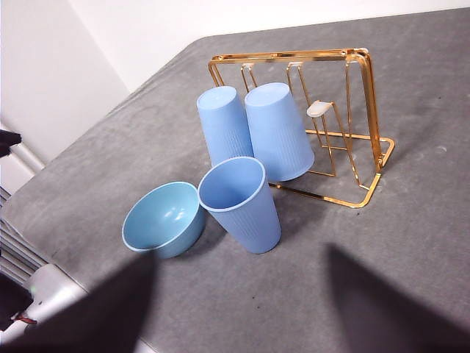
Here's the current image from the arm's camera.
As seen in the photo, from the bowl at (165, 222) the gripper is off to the right.
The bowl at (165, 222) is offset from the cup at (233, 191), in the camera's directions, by 4.2 inches to the left, 2.0 inches down and 3.3 inches forward.
